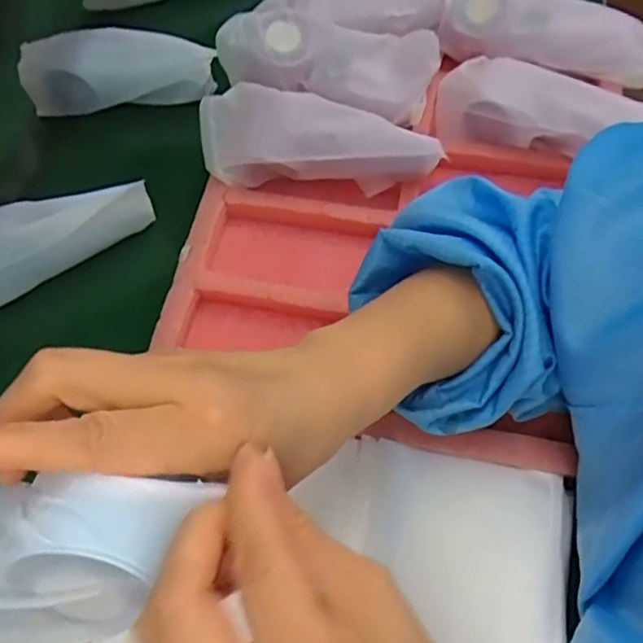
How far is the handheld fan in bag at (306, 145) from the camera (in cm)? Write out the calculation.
Edges: (200, 131), (442, 150)
Actual size ≈ 19.8 cm
Size in the image = √((442 − 200)² + (150 − 131)²) = 243 px
Focal length ≈ 600 px
Distance = focal length × actual size / size in the image = 600 × 19.8 / 243 = 48.9 cm
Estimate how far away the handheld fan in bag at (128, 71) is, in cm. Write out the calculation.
Edges: (18, 77), (215, 56)
Actual size ≈ 19.4 cm
Size in the image = √((215 − 18)² + (77 − 56)²) = 198 px
Distance = focal length × actual size / size in the image = 600 × 19.4 / 198 = 58.8 cm
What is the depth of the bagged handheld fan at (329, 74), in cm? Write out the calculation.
Edges: (215, 40), (435, 72)
Actual size ≈ 19.4 cm
Size in the image = √((435 − 215)² + (72 − 40)²) = 222 px
Distance = focal length × actual size / size in the image = 600 × 19.4 / 222 = 52.4 cm
